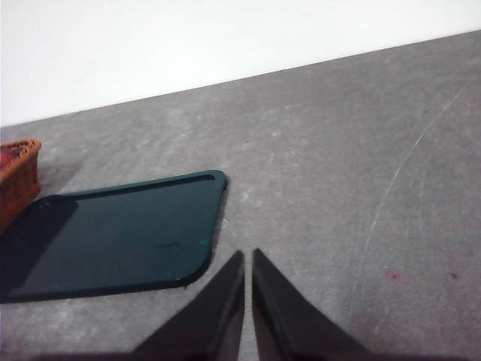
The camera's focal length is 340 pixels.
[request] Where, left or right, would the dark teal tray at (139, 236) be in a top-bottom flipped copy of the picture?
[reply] left
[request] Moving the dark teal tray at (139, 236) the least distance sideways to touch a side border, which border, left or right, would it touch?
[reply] left
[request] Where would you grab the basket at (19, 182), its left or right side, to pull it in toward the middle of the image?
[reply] right
